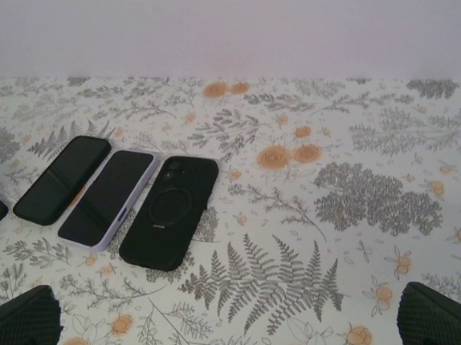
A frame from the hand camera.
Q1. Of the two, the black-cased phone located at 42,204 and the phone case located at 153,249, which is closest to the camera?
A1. The phone case, I think.

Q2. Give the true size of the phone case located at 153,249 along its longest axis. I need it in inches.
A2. Around 5.9in, longest side.

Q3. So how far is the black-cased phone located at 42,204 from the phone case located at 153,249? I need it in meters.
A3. Close to 0.190m.

